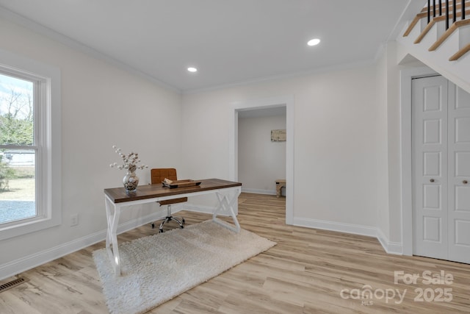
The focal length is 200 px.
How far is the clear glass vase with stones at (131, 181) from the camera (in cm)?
208.8
